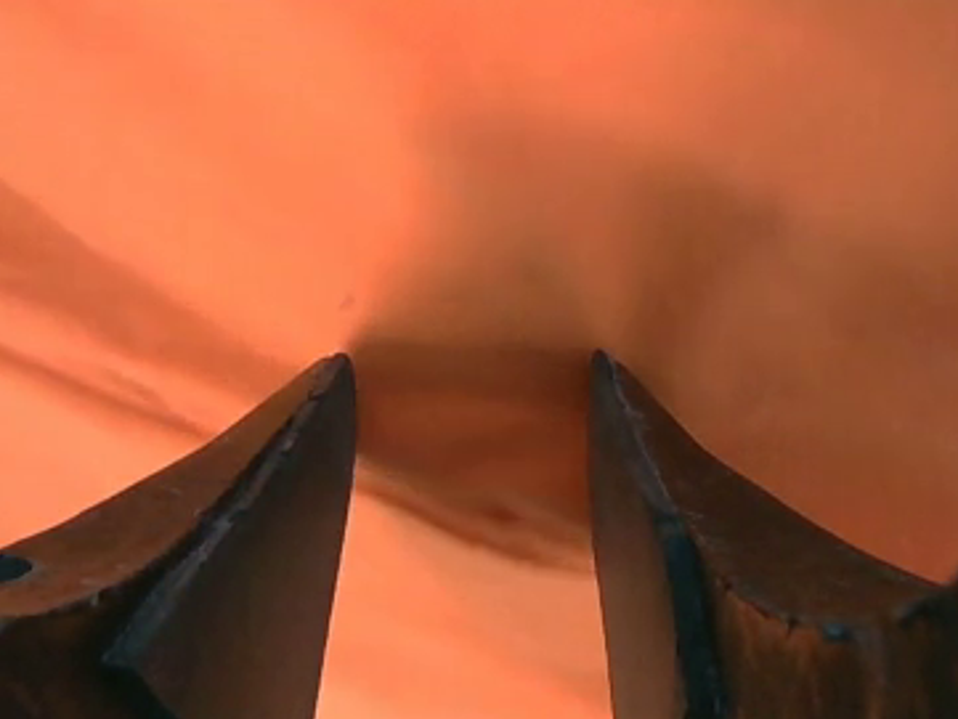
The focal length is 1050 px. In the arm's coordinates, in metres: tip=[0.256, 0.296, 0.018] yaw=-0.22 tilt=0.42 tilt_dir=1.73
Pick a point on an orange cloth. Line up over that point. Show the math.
Orange cloth: at (155, 17)
Where the gripper would land: (474, 366)
Offset right in the picture ≈ -0.041 m
Offset up in the picture ≈ 0.050 m
Picture right, in the arm's axes = (cos(yaw), sin(yaw)) = (cos(-0.22), sin(-0.22)) = (0.976, -0.218)
Picture up, in the arm's axes = (-sin(yaw), cos(yaw)) = (0.218, 0.976)
Move = offset right × picture right + offset up × picture up = -0.041 × (0.976, -0.218) + 0.050 × (0.218, 0.976) = (-0.029, 0.058) m
Target = tip + move = (0.256, 0.296) + (-0.029, 0.058) = (0.227, 0.354) m
Length of the move = √((-0.029)² + 0.058²) = 0.065 m
Lined up to begin with (within 0.02 m)? 0.065 ≥ 0.02, so no
